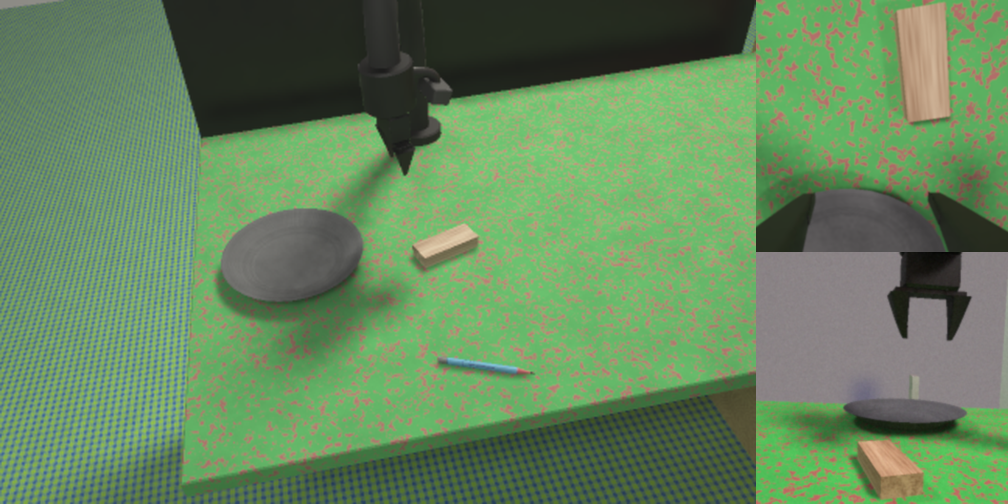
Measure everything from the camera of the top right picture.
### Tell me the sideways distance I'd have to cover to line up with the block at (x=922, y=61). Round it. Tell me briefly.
Approximately 5 centimeters to the right.

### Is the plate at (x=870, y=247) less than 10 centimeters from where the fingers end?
no

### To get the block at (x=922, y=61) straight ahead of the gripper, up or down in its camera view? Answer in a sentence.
Shift up.

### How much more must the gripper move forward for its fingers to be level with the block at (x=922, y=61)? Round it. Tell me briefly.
About 12 centimeters along the axis.

